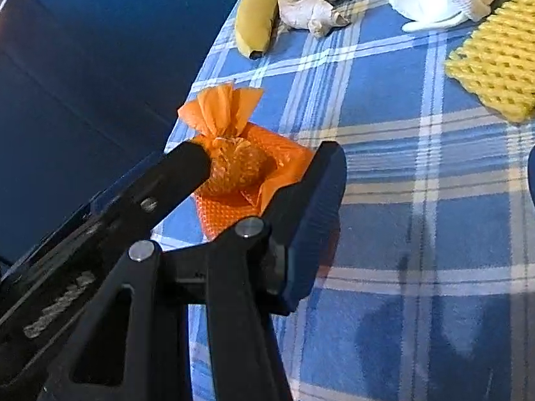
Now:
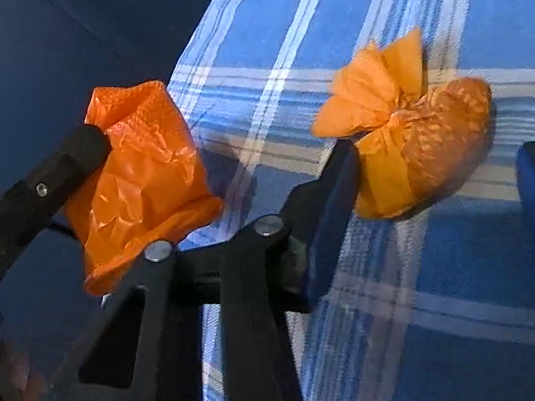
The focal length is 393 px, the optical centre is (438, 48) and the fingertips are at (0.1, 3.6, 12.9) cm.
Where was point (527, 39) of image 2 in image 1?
[380, 103]
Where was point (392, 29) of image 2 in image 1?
[302, 107]
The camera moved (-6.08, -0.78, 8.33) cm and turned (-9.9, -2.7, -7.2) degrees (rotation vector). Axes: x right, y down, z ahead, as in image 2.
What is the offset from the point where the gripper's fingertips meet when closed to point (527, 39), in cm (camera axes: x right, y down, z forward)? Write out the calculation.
Match in image 1: (380, 103)
Lens distortion: small
Without the rotation = (380, 103) rotated by (9.9, 2.7, 7.2) degrees = (397, 28)
Disparity in x = 397 − 527 = -130 px
Pixels from centre = 397 − 438 = -41 px
Depth = (focal length × move right − pixels from centre × move ahead) / disparity = (393 × (-6.08) − (-41) × 8.33) / (-130) = (-2389.44 − (-341.53)) / (-130) = -2047.91 / (-130) = 15.8 cm
Right of the camera = (x − centre x) × depth / focal length = (527 − 438) × 15.8 / 393 = 3.6 cm
Down from the camera = (y − centre y) × depth / focal length = (39 − 48) × 15.8 / 393 = -0.4 cm
Offset = (right, down, depth) − fingertips = (3.6, -0.4, 15.8) − (0.1, 3.6, 12.9) = (3.5, -4.0, 2.9) cm
Between the fingers? no
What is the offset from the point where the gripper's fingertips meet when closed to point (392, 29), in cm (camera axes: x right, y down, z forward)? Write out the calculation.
Match in image 1: (302, 107)
Lens distortion: too large to triangulate
Depth ≈ 17.7 cm
Right of the camera = (x − centre x) × depth / focal length = (392 − 438) × 17.7 / 393 = -2.1 cm
Down from the camera = (y − centre y) × depth / focal length = (29 − 48) × 17.7 / 393 = -0.9 cm
Offset = (right, down, depth) − fingertips = (-2.1, -0.9, 17.7) − (0.1, 3.6, 12.9) = (-2.2, -4.5, 4.8) cm
Between the fingers? no
